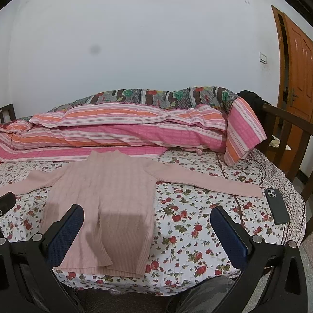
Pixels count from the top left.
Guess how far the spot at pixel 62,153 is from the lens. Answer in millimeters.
653 millimeters
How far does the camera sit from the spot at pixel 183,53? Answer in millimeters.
751 millimeters
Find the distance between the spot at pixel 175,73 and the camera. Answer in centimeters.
79.7 centimeters
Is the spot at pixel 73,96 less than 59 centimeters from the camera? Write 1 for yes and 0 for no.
0
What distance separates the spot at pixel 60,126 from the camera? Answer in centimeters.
63.4 centimeters
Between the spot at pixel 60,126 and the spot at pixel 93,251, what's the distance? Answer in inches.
24.8 inches
